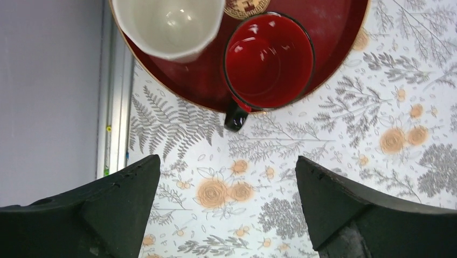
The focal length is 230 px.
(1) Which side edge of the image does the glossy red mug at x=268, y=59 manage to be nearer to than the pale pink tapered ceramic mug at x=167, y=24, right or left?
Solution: Right.
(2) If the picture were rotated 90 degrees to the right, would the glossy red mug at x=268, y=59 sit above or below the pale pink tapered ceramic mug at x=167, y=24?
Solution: Below.
